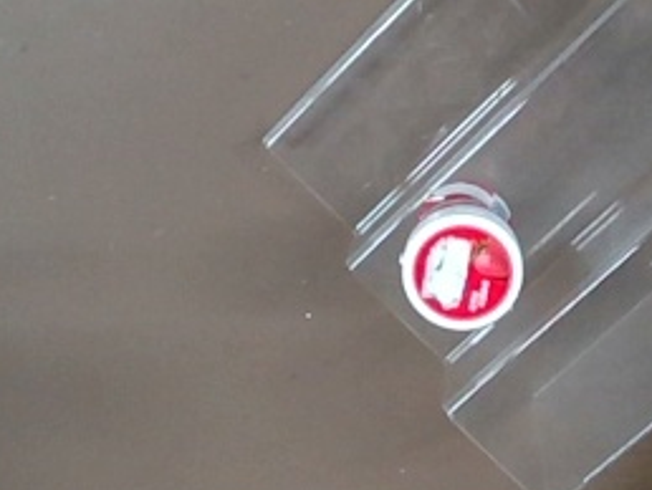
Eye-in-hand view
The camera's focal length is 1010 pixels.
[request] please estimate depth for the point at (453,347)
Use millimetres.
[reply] 595 mm.
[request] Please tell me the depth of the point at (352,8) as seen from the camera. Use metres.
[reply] 0.577 m.
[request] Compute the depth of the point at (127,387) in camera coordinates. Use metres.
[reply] 0.657 m.
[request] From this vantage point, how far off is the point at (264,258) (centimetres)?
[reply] 62.2 cm.
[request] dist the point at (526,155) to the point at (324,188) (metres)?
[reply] 0.121 m.
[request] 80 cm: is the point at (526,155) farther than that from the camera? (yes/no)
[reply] No.
